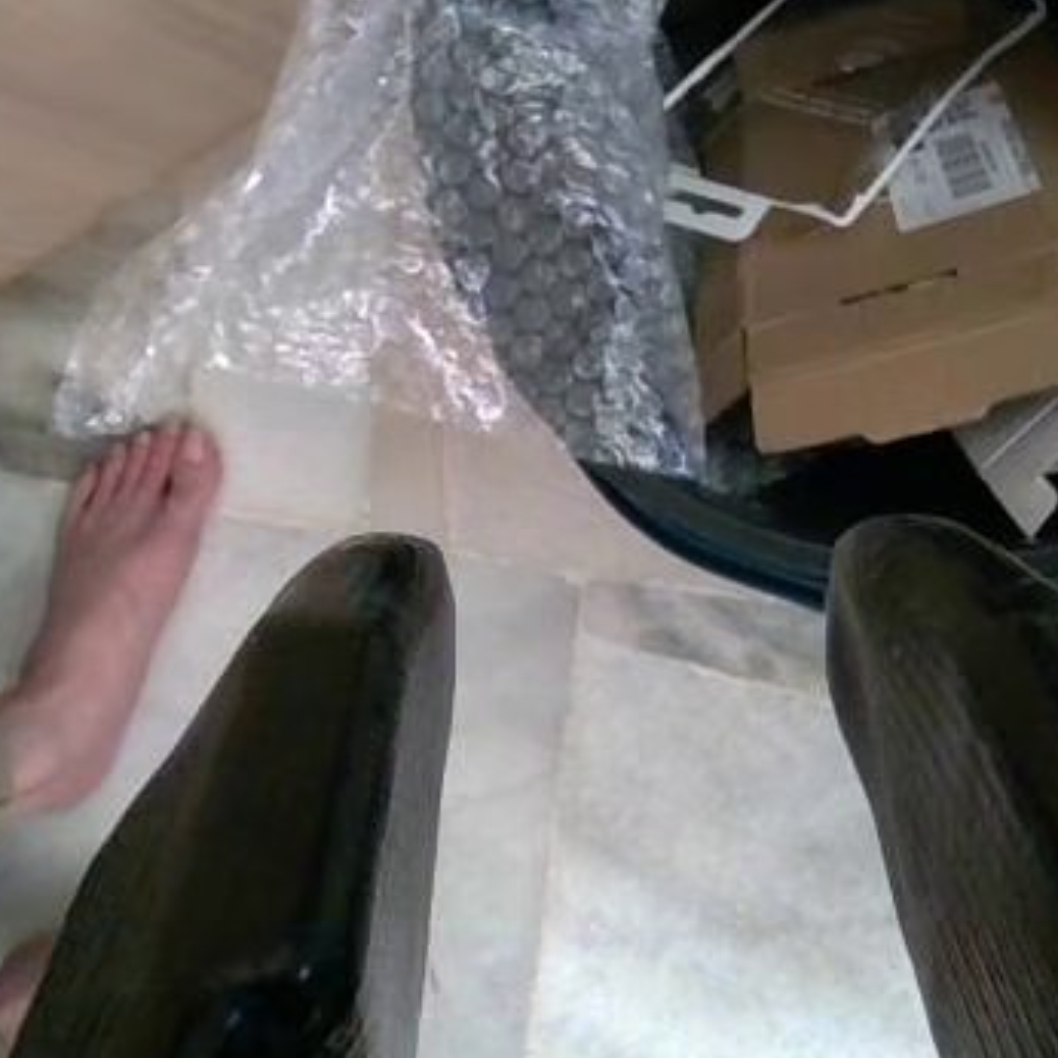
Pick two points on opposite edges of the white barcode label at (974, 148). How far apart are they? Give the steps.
Physical size ≈ 4.5 cm
Endpoints: (897, 175), (1018, 134)
Size in pixels = √((1018 - 897)² + (175 - 134)²) = 128 px
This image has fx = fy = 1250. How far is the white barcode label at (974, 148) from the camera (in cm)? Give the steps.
Depth = focal length · physical size / size in pixels = 1250 · 4.5 / 128 = 43.9 cm
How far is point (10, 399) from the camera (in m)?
0.779
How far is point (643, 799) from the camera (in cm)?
65.5
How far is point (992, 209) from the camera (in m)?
0.431
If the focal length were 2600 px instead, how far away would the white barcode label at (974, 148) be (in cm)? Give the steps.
Depth = focal length · physical size / size in pixels = 2600 · 4.5 / 128 = 91.4 cm
